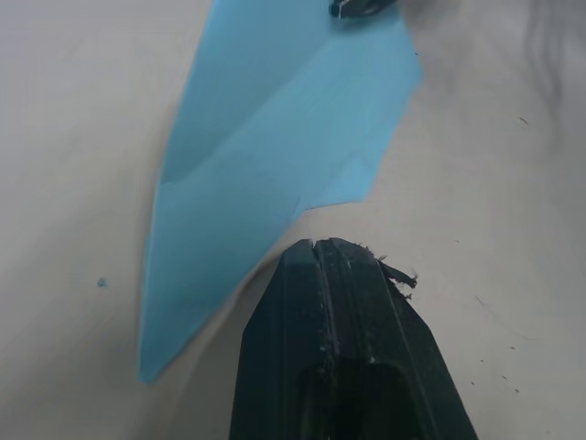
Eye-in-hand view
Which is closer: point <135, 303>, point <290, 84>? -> point <135, 303>
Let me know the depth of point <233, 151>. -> 9.8 centimetres
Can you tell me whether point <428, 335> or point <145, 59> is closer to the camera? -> point <428, 335>
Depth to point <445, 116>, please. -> 14.4 centimetres
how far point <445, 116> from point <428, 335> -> 11.0 centimetres
